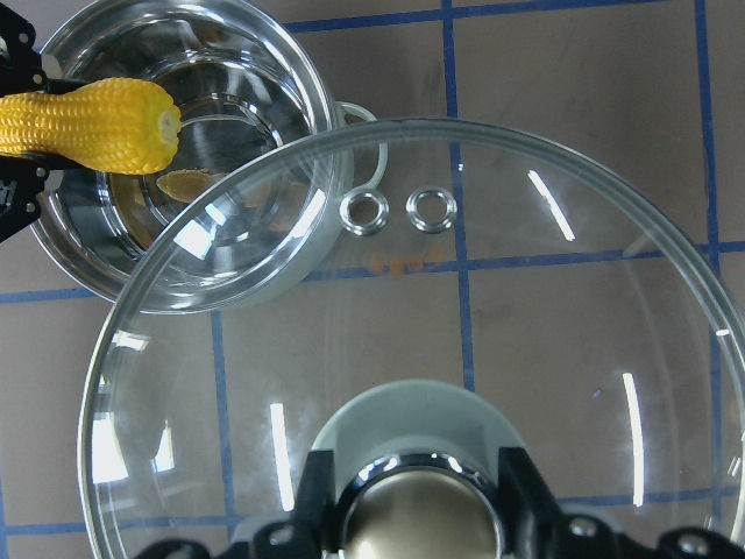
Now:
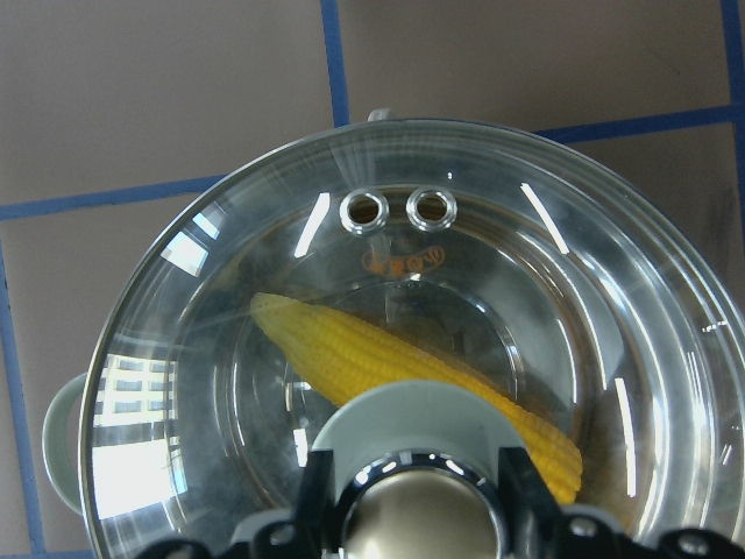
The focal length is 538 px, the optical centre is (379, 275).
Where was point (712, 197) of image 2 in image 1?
[427, 66]
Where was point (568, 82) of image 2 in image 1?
out of view
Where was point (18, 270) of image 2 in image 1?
out of view
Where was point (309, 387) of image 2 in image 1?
hidden
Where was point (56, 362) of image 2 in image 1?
out of view
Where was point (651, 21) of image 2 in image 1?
out of view
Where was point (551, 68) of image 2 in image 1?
out of view
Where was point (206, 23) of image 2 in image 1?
out of view
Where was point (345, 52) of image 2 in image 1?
out of view
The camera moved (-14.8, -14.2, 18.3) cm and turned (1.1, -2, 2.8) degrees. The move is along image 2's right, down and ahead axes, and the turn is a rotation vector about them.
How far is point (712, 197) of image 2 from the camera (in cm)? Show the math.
In image 1: (427, 66)
Lens distortion: small
Corrected for the turn = (427, 66) rotated by (-1.1, 2, -2.8) degrees = (436, 75)
Disparity in x = 436 - 712 = -276 px
Pixels from centre = 436 - 379 = 57 px
Depth = (focal length · move right - pixels from centre · move ahead) / disparity = (538 · (-14.8) - 57 · 18.3) / (-276) = (-7962.4 - 1043.1) / (-276) = -9005.5 / (-276) = 32.6 cm
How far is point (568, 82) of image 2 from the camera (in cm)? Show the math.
In image 1: out of view, so can't triangulate
Depth ≈ 32.7 cm
